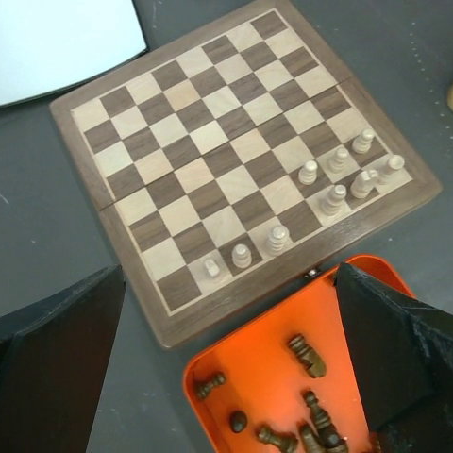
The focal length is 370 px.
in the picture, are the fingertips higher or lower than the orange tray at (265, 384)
Higher.
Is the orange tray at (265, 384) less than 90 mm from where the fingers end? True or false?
False.
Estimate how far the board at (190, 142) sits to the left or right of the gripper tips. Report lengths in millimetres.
Left by 38 mm.
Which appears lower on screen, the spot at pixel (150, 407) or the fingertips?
The spot at pixel (150, 407).
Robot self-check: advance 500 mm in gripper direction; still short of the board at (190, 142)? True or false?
False.
